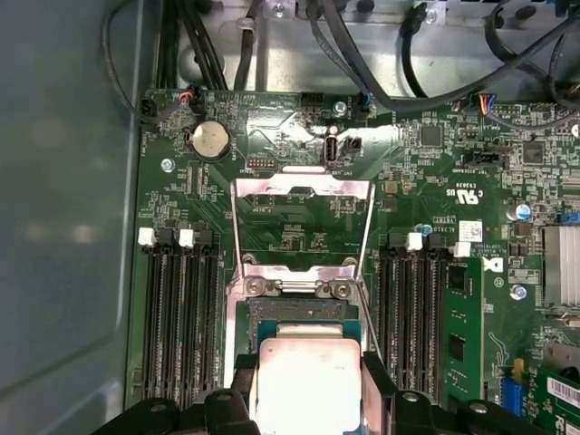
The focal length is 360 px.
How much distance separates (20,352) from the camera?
0.12 m

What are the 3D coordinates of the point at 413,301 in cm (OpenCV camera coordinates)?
(6.7, 4.3, 19.1)

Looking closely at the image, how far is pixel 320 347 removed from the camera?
14.9cm

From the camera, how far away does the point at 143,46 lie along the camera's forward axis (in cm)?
20.1

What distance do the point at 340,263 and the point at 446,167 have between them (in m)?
0.08

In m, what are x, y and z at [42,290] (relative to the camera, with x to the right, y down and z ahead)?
(-0.088, 0.025, 0.127)

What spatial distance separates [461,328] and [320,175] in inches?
4.10

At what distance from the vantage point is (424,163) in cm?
20.0

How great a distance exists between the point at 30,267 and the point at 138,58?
129 mm

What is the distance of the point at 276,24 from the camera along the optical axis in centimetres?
21.9

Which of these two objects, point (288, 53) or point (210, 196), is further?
point (288, 53)

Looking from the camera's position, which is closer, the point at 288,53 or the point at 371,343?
the point at 371,343

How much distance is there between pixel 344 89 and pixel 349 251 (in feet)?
0.32

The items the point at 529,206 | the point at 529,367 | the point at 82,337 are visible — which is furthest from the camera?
the point at 529,206

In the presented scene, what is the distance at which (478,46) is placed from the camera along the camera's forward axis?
219 millimetres

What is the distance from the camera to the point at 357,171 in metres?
0.20

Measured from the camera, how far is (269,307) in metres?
0.19
